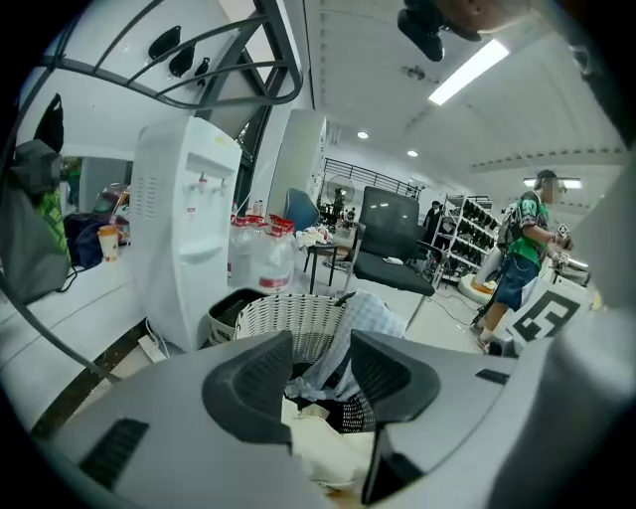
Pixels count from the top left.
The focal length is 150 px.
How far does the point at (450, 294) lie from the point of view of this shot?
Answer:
1.96m
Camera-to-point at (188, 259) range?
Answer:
0.37m
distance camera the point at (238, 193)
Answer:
1.55m
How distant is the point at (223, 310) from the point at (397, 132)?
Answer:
3.78m
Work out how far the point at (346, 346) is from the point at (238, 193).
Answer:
1.84m
